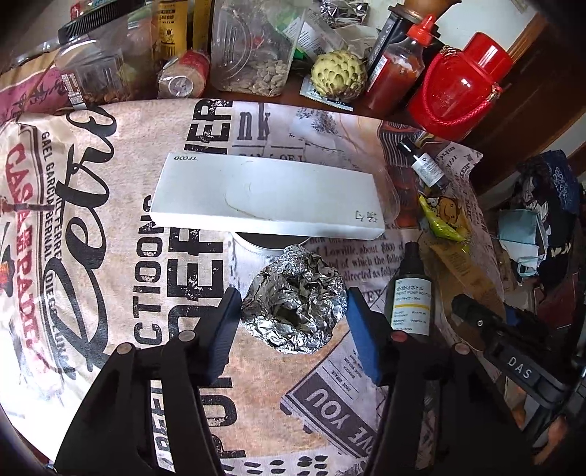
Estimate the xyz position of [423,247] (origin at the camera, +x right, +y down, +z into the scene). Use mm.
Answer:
(129, 12, 198)

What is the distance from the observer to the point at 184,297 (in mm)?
136

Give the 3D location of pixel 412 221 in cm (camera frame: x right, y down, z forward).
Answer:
(12.1, -1.4, 20.6)

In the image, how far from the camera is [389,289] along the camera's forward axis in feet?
0.544

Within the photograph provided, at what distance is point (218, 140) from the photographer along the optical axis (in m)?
0.187

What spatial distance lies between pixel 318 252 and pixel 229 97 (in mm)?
197

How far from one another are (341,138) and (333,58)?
0.108m

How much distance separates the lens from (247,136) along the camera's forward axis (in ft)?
0.641

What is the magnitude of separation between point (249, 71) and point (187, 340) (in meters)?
0.256

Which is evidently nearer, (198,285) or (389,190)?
(198,285)

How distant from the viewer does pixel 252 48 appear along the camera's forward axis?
6.68 inches

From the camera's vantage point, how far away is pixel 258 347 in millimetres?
136

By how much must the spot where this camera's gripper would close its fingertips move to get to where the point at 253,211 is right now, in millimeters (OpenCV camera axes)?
(-23, -49, 0)

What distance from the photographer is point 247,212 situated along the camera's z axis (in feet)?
0.424

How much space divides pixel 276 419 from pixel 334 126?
0.280 m

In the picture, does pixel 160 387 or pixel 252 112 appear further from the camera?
pixel 252 112

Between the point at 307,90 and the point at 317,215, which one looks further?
the point at 307,90

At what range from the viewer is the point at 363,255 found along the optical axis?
0.586ft

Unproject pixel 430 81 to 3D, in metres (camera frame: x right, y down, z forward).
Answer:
(0.177, -0.199, 0.199)

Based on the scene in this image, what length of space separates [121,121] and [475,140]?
46.0 centimetres

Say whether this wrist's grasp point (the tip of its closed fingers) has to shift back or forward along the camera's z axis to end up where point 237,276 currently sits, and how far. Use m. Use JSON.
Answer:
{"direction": "forward", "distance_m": 0.019}

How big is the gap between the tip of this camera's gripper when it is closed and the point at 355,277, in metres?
0.062

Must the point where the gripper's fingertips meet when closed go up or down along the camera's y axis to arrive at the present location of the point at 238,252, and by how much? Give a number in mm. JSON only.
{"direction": "up", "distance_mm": 23}

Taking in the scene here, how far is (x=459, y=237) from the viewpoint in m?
0.194

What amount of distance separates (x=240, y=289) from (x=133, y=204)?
112 millimetres
